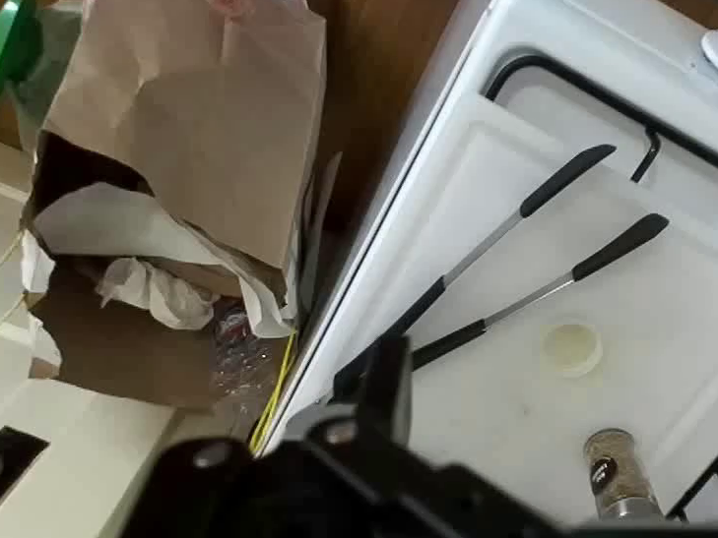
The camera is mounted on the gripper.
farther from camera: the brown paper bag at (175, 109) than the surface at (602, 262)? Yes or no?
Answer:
Yes
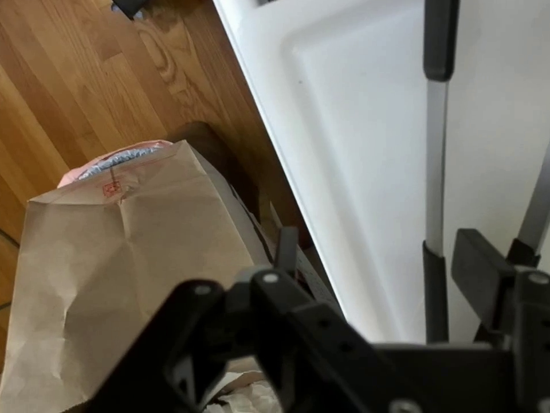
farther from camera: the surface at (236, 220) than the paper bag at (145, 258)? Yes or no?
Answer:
Yes
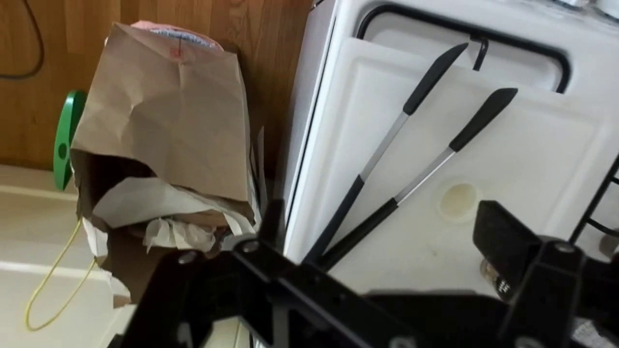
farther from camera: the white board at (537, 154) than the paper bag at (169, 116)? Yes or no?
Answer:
No
